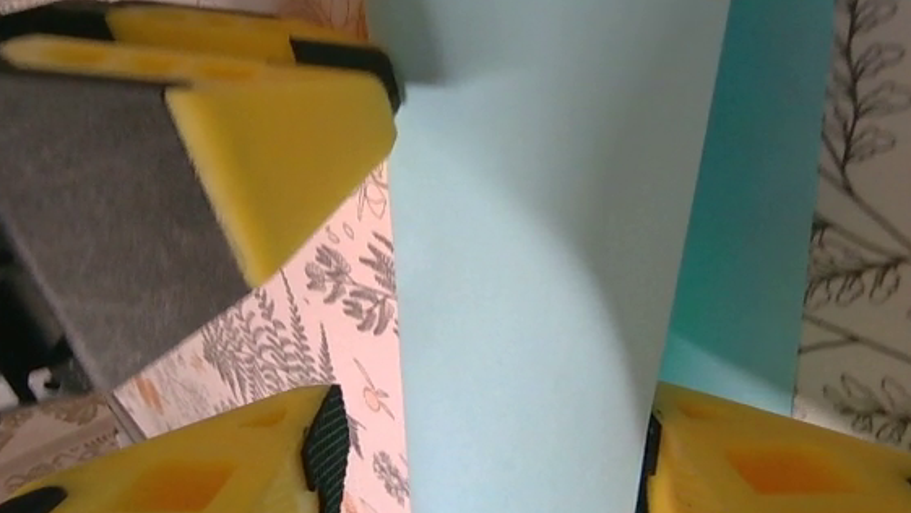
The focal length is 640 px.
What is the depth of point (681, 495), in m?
0.07
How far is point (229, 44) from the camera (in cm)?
13.5
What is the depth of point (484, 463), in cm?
15.9
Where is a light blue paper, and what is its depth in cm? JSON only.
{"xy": [734, 336], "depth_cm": 10.0}
